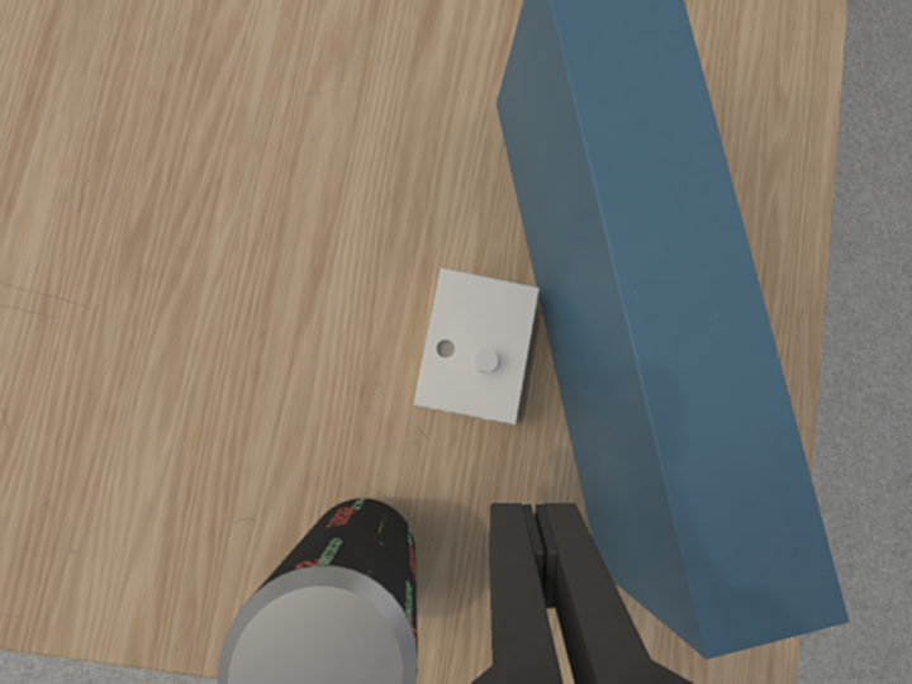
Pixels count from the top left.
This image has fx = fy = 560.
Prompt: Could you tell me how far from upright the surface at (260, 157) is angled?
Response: around 90°

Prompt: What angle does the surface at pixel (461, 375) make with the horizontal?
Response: around 0°

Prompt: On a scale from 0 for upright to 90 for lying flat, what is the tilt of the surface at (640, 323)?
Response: around 90°

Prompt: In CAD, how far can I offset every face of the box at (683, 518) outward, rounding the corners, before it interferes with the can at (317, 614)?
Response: around 8.9 cm

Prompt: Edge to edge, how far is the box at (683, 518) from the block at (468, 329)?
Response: around 0.6 cm

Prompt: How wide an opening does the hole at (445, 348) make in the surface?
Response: around 0.9 cm

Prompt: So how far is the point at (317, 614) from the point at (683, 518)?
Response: around 11.9 cm

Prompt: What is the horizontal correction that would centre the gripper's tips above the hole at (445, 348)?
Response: around 5.5 cm

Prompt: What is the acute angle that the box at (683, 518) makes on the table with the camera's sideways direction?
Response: around 79°

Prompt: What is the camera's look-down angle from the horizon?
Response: around 82°

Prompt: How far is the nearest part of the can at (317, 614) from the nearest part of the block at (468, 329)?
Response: around 5.0 cm

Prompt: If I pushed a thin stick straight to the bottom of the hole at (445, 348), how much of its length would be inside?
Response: around 1.0 cm

